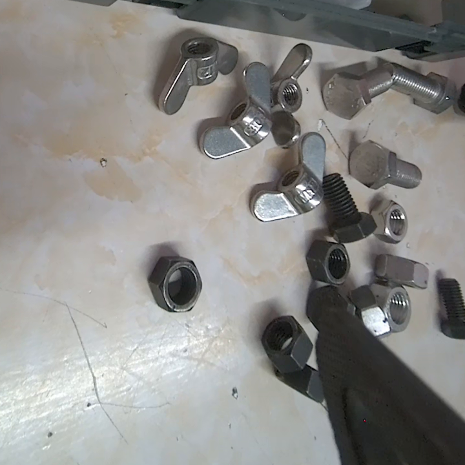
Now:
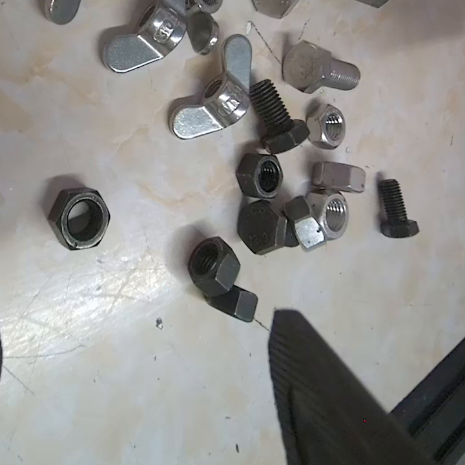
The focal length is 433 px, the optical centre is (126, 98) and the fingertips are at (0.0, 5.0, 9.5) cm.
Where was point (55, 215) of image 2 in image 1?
[156, 278]
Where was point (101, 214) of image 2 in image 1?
[194, 282]
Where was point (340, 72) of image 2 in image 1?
[403, 172]
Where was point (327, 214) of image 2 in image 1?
[390, 306]
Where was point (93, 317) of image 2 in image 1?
[180, 377]
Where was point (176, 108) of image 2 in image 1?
[257, 192]
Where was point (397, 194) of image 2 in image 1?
[457, 294]
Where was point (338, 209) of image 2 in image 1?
[400, 302]
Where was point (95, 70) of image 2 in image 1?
[193, 154]
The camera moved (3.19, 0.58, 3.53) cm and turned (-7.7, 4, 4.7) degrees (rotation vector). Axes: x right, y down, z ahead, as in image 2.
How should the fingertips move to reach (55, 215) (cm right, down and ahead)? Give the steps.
Same point in image 1: (156, 278)
Lens distortion: small
Without the rotation = (156, 278) rotated by (7.7, -4, -4.7) degrees = (137, 211)
Disparity in x = 137 - 55 = 82 px
Pixels from centre = 137 - 126 = 11 px
Depth = (focal length * move right - pixels from centre * move ahead) / disparity = (433 * 3.19 - 11 * 3.53) / 82 = (1381.27 - 38.83) / 82 = 1342.44 / 82 = 16.4 cm
Right of the camera ≈ -2.7 cm
Down from the camera ≈ 4.1 cm
From the fingertips = (right, down, depth) - fingertips = (-2.7, 4.1, 16.4) - (0.0, 5.0, 9.5) = (-2.7, -0.9, 6.9) cm
Between the fingers? no
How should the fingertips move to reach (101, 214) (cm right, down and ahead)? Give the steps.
Same point in image 1: (194, 282)
Lens distortion: small
Without the rotation = (194, 282) rotated by (7.7, -4, -4.7) degrees = (173, 211)
Disparity in x = 173 - 101 = 72 px
Pixels from centre = 173 - 126 = 47 px
Depth = (focal length * move right - pixels from centre * move ahead) / disparity = (433 * 3.19 - 47 * 3.53) / 72 = (1381.27 - 165.91) / 72 = 1215.36 / 72 = 16.9 cm
Right of the camera ≈ -1.0 cm
Down from the camera ≈ 4.2 cm
From the fingertips = (right, down, depth) - fingertips = (-1.0, 4.2, 16.9) - (0.0, 5.0, 9.5) = (-1.0, -0.8, 7.4) cm
Between the fingers? no
